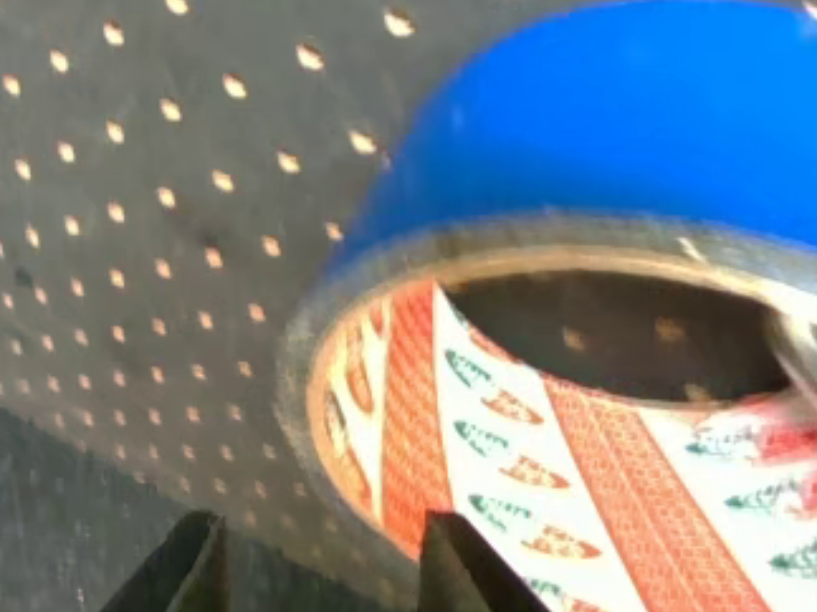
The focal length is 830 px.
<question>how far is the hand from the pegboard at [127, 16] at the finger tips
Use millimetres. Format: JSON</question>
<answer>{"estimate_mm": 101}</answer>
